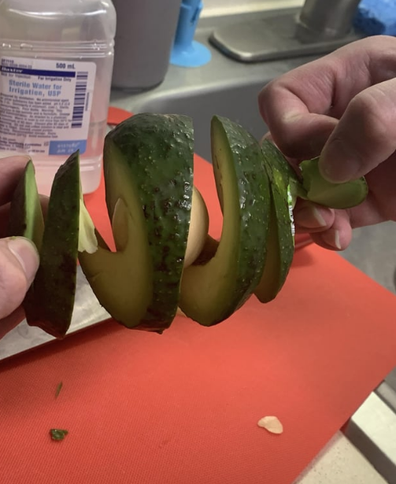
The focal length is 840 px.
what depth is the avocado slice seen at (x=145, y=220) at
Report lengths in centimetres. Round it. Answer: 28 centimetres
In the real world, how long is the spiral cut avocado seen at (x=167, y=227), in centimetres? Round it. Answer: 11 centimetres
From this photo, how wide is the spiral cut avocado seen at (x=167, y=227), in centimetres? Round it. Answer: 8 centimetres
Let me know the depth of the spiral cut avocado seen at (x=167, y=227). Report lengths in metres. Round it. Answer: 0.28 metres
